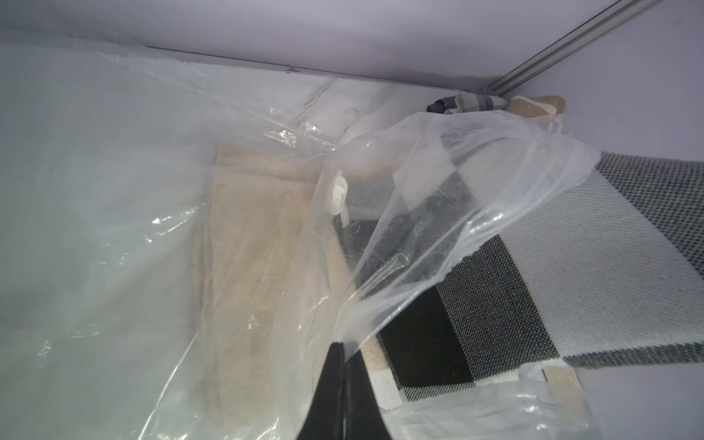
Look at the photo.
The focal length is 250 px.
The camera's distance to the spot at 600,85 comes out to 0.514 metres.
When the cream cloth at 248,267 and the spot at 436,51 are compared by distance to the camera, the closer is the cream cloth at 248,267.
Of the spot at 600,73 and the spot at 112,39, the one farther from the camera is the spot at 600,73.
